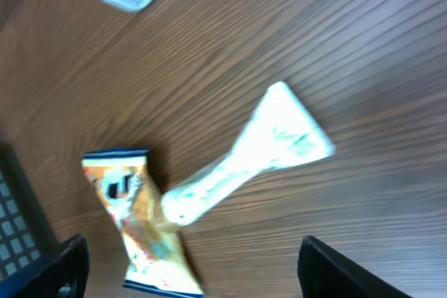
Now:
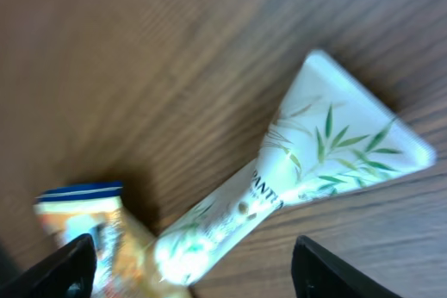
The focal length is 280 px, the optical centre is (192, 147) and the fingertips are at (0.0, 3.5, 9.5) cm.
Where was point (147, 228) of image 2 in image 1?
[158, 190]
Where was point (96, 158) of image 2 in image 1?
[131, 132]
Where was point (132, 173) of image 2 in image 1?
[155, 146]
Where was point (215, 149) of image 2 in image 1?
[215, 136]
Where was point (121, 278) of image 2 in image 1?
[135, 217]
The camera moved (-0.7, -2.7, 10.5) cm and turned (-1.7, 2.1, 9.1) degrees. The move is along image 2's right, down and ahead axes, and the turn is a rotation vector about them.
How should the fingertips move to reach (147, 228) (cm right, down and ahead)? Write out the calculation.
Same point in image 1: (158, 190)
Lens distortion: small
Corrected for the turn = (158, 190) rotated by (1.7, -2.1, -9.1) degrees = (154, 187)
Disparity in y = 187 - 228 = -41 px
Pixels from centre = 187 - 147 = 40 px
Depth = (focal length × move down - pixels from centre × move ahead) / disparity = (280 × (-2.7) - 40 × 10.5) / (-41) = (-756 - 420) / (-41) = -1176 / (-41) = 28.7 cm
Right of the camera = (x - centre x) × depth / focal length = (147 - 192) × 28.7 / 280 = -4.6 cm
Down from the camera = (y - centre y) × depth / focal length = (228 - 147) × 28.7 / 280 = 8.3 cm
From the fingertips = (right, down, depth) - fingertips = (-4.6, 8.3, 28.7) - (0.0, 3.5, 9.5) = (-4.6, 4.8, 19.2) cm
Would the fingertips close on that exact spot? no
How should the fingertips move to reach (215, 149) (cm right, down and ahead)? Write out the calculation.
Same point in image 1: (215, 136)
Lens distortion: small
Corrected for the turn = (215, 136) rotated by (1.7, -2.1, -9.1) degrees = (202, 125)
Disparity in y = 125 - 149 = -24 px
Pixels from centre = 125 - 147 = -22 px
Depth = (focal length × move down - pixels from centre × move ahead) / disparity = (280 × (-2.7) - (-22) × 10.5) / (-24) = (-756 - (-231)) / (-24) = -525 / (-24) = 21.9 cm
Right of the camera = (x - centre x) × depth / focal length = (215 - 192) × 21.9 / 280 = 1.8 cm
Down from the camera = (y - centre y) × depth / focal length = (149 - 147) × 21.9 / 280 = 0.2 cm
From the fingertips = (right, down, depth) - fingertips = (1.8, 0.2, 21.9) - (0.0, 3.5, 9.5) = (1.8, -3.3, 12.4) cm
Would the fingertips close on that exact spot? no
